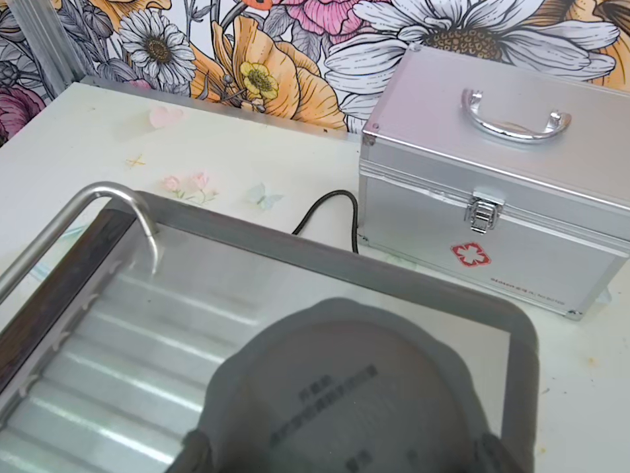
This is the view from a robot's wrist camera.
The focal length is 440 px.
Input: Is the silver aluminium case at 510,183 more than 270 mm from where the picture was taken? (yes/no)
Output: yes
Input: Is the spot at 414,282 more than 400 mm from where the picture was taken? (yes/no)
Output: no
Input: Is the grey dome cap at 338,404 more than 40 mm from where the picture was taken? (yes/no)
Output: yes
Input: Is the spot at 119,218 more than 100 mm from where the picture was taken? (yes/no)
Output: yes
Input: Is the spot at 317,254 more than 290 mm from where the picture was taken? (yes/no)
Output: no
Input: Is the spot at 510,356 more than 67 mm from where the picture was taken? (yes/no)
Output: yes
